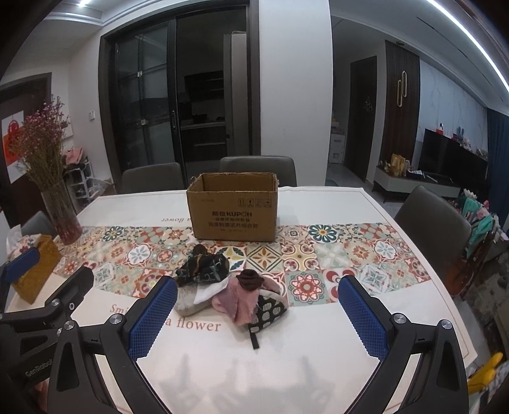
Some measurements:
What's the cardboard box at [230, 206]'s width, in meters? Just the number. 0.227
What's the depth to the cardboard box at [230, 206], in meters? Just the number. 0.484
